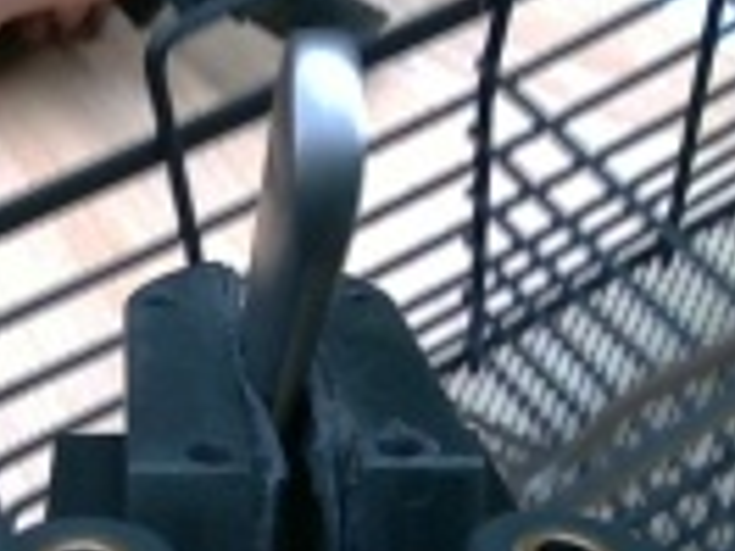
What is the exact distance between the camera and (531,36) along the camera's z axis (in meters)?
0.412

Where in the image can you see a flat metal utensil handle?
(297,203)

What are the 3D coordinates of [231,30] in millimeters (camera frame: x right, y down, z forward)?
(-49, -86, 426)

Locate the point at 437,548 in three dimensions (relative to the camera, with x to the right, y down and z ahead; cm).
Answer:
(0.4, 1.7, 7.9)

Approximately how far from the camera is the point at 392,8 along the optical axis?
426 mm

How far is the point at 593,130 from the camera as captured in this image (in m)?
0.378

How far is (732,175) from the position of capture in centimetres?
34.8

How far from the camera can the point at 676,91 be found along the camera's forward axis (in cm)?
38.8

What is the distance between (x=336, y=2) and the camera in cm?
36.7

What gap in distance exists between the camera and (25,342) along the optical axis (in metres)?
0.335

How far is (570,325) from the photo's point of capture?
0.316 m
